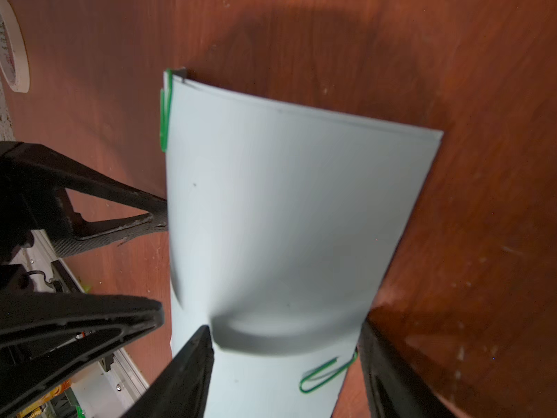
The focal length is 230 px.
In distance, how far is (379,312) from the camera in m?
0.089

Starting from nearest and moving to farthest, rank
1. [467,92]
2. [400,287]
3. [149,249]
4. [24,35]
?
[467,92] < [400,287] < [149,249] < [24,35]

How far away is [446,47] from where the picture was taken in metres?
0.059

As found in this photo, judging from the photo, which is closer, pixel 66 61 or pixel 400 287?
pixel 400 287

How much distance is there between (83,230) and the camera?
15.9cm

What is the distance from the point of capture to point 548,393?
0.064m

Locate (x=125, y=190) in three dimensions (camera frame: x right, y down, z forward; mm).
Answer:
(-91, -11, 143)

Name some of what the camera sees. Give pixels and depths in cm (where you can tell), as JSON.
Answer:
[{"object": "tape roll", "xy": [9, 47]}, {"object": "corner clip", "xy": [165, 113]}, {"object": "long-edge clip", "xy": [327, 375], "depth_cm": 10.7}]

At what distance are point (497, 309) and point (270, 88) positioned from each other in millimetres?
101

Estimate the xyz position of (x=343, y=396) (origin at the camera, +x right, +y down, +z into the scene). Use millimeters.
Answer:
(31, 81, 109)

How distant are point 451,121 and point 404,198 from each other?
2.3 cm

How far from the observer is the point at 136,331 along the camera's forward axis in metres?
0.110

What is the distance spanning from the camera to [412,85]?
65 millimetres

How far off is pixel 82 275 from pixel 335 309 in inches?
15.05

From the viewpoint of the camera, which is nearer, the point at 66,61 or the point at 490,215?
the point at 490,215

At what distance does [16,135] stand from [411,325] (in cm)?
54.1

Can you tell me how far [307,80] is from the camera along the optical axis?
0.271 feet

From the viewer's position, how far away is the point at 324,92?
0.080m
